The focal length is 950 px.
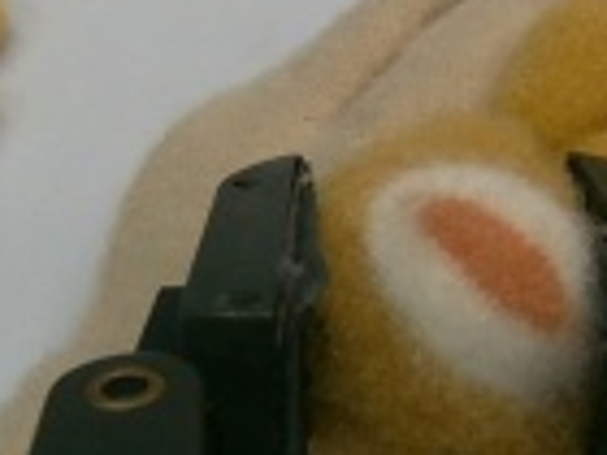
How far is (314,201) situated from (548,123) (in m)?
0.03

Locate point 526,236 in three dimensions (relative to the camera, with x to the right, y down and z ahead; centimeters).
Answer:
(2.1, 0.1, 8.6)

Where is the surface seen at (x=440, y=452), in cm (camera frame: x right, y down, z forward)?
(1.2, 2.0, 8.4)

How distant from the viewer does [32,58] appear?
0.677 feet

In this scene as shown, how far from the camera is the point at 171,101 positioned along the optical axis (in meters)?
0.20

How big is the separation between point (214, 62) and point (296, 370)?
13.1cm

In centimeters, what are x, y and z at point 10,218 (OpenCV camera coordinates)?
(-5.6, -0.2, 18.6)

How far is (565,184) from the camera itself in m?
0.10

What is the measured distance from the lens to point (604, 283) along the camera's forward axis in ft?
0.28

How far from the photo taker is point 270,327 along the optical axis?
0.07 meters

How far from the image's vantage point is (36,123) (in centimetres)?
19.7

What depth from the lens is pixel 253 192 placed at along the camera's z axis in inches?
3.81

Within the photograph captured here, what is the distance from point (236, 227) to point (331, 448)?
0.074ft

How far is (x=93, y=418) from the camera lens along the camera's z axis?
6.8 centimetres

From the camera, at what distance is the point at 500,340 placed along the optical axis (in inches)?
3.27
